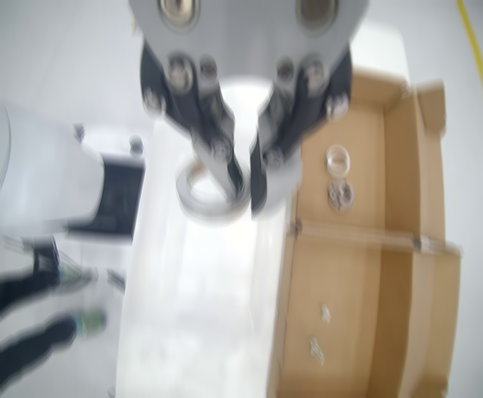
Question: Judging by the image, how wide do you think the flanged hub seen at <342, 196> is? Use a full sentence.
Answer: The span of the flanged hub seen at <342, 196> from edge to edge is 5.0 centimetres.

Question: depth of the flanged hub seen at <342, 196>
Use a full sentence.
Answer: The distance between the lens and the flanged hub seen at <342, 196> is 34.8 centimetres.

